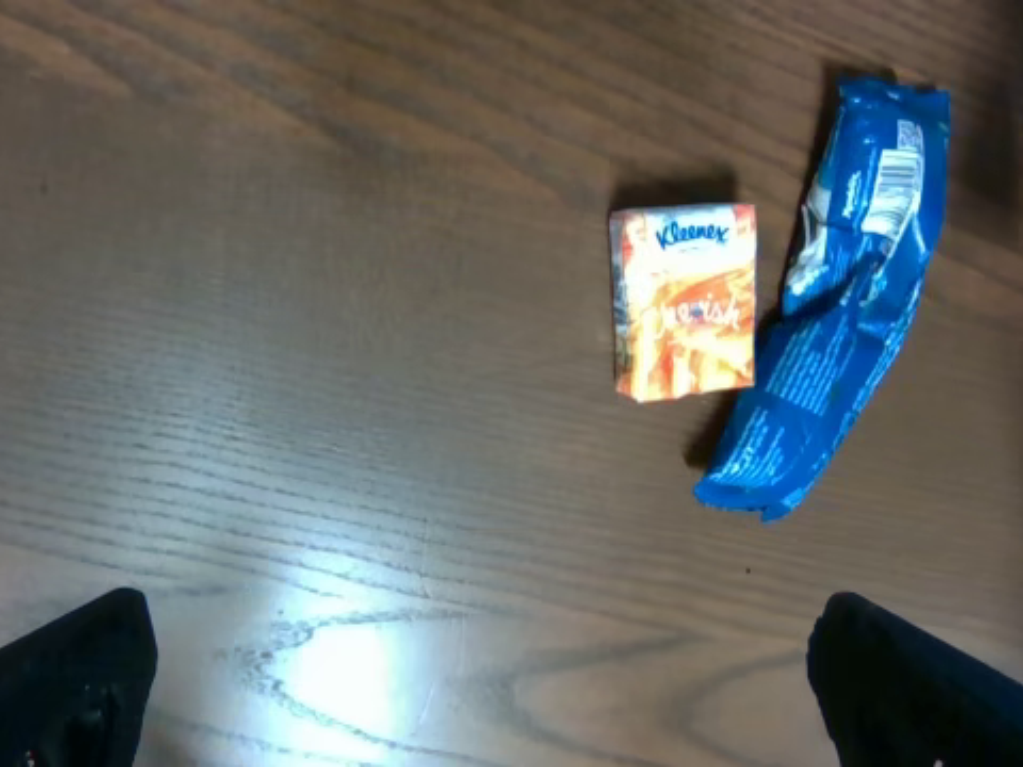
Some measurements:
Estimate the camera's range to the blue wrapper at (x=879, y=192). ~27.2 cm
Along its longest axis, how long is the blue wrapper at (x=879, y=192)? ~19.3 cm
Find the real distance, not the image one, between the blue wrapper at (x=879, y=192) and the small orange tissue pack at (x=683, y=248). ~8.6 cm
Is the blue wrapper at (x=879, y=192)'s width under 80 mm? yes
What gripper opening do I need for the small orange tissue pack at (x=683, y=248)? ~5.5 cm
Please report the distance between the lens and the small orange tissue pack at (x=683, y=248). ~26.1 cm
